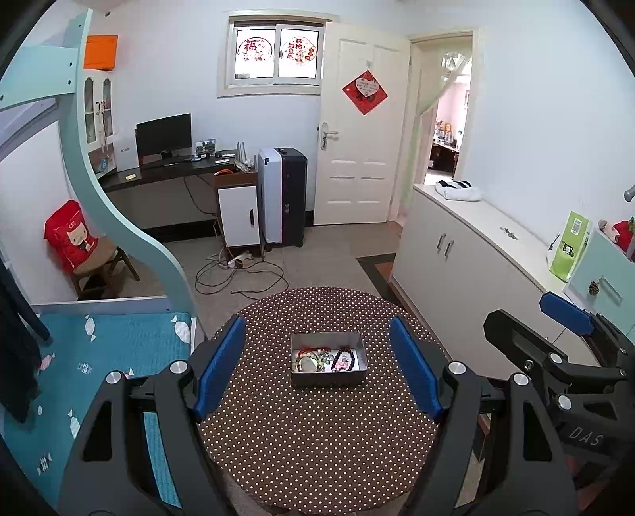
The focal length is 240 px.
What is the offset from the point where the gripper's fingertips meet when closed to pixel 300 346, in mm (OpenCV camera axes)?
(-42, 185, 447)

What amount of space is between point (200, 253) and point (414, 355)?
2.186 m

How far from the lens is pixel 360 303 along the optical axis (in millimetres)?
722

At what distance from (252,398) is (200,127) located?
2.004 m

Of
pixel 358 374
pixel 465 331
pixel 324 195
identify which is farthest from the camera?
pixel 324 195

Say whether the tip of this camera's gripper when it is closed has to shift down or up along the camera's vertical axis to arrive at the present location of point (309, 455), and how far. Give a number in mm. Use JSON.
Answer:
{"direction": "down", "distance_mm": 356}

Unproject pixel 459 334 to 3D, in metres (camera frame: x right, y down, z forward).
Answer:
(0.797, 0.429, 1.156)

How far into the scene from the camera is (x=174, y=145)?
157.8cm

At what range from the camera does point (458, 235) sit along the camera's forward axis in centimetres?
111.8

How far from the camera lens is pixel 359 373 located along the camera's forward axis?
1.575ft

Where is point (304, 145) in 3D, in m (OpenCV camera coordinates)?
(-0.111, -1.022, 2.071)

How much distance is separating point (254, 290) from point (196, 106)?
1.564 metres

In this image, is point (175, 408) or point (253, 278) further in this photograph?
point (253, 278)

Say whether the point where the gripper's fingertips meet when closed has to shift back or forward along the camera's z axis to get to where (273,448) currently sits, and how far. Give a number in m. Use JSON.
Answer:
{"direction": "forward", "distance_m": 0.246}

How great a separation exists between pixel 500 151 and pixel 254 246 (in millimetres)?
1976

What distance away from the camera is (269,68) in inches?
62.88

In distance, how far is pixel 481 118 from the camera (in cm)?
121.1

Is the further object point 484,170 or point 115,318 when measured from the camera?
point 484,170

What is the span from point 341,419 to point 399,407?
13.8cm

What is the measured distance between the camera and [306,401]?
0.470m

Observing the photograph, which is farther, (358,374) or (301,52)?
(301,52)

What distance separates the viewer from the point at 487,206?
128.5 cm

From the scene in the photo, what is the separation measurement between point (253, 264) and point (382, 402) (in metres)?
1.621

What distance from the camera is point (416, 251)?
1.493m

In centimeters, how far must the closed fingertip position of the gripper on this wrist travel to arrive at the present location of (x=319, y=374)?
40.3

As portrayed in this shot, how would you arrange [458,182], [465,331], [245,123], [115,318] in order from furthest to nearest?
1. [245,123]
2. [458,182]
3. [465,331]
4. [115,318]

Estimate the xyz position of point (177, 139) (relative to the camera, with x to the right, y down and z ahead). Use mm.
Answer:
(-1117, -948, 1562)
